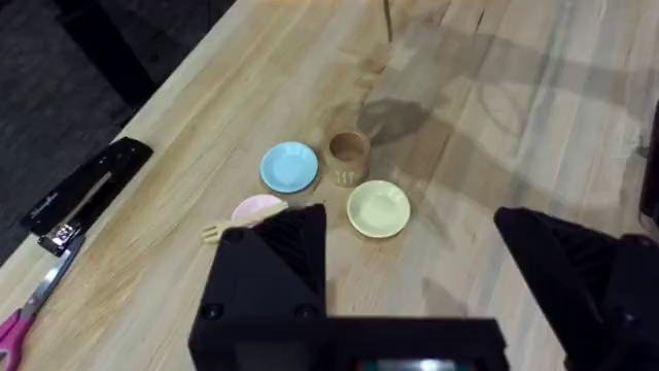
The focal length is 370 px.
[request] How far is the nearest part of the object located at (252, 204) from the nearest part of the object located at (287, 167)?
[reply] 1.1 centimetres
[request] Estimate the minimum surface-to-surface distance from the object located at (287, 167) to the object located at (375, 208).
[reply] 5.7 centimetres
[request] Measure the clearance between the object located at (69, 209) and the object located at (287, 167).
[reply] 16.5 centimetres
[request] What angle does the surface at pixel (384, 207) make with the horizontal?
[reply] 3°
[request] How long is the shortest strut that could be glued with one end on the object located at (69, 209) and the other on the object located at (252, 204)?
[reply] 16.2 centimetres
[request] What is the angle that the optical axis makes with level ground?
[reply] 63°
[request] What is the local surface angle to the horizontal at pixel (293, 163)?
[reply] 6°
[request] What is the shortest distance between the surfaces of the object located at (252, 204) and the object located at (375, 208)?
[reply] 8.6 centimetres
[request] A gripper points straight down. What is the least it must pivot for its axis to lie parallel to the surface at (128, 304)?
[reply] 90°
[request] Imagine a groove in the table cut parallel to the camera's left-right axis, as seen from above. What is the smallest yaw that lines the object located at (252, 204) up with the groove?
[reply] 22°
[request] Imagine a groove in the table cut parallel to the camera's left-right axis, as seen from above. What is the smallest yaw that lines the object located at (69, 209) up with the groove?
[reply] 60°
